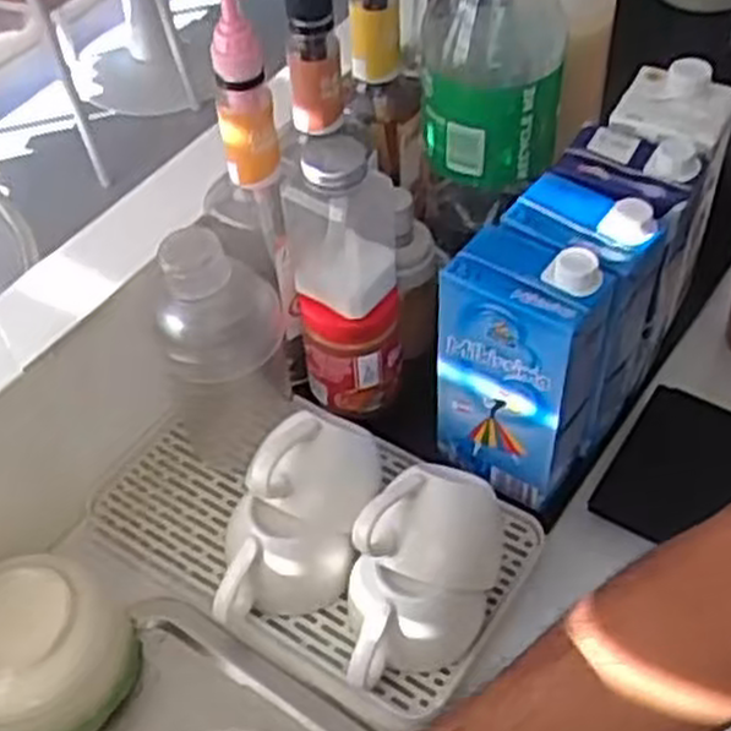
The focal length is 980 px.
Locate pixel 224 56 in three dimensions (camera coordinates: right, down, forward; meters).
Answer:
(-0.083, -0.182, 0.597)

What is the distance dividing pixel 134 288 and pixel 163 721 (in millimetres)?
288

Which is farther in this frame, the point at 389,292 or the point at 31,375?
the point at 389,292

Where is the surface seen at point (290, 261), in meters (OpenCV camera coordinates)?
(-0.052, -0.072, 0.692)

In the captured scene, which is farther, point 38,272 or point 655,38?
point 655,38

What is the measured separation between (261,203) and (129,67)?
1.78m

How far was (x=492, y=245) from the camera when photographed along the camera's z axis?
0.61 meters

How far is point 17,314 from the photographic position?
629mm

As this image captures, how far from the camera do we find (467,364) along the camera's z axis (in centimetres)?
64.6

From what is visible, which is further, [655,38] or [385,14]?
[655,38]

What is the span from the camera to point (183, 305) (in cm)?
62.9

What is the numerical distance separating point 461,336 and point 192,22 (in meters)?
2.01

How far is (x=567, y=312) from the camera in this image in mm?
570

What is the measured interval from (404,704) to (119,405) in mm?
302

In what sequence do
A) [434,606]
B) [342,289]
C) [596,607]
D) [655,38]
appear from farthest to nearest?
1. [655,38]
2. [342,289]
3. [434,606]
4. [596,607]

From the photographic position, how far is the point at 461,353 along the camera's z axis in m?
0.64

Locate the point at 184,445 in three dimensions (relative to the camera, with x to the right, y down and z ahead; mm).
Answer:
(-140, 62, 761)

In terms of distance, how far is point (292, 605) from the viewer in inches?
25.81

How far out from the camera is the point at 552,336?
57.8 cm

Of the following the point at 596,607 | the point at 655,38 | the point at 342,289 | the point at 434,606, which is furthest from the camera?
the point at 655,38

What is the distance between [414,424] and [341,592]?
0.22 metres

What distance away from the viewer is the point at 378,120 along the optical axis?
2.469 feet

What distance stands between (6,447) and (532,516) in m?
0.36
